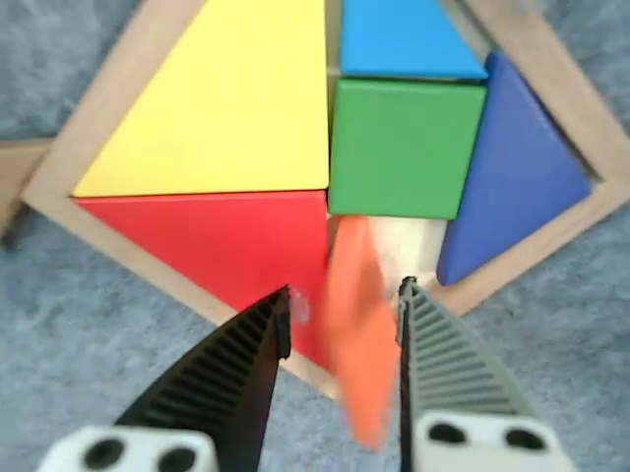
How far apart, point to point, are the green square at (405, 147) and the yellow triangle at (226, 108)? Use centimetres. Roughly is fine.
4

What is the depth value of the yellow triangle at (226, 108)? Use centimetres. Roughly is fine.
11

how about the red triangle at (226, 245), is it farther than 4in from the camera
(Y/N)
Y

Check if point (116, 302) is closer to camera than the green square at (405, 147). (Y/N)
N

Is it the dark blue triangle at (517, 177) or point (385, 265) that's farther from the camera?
point (385, 265)

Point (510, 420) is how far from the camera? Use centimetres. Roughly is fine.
8

